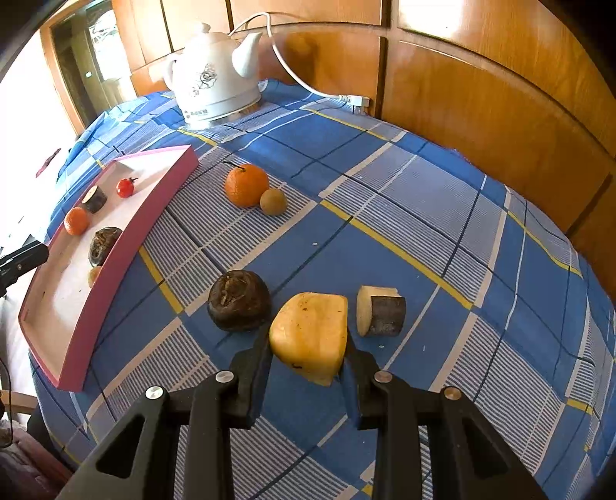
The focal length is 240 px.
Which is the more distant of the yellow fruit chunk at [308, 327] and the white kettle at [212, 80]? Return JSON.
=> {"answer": "white kettle"}
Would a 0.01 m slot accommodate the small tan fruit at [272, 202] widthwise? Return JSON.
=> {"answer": false}
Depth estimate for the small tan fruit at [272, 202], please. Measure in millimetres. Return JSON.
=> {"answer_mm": 198}
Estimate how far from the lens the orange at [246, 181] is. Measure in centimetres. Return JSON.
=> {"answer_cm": 19.5}
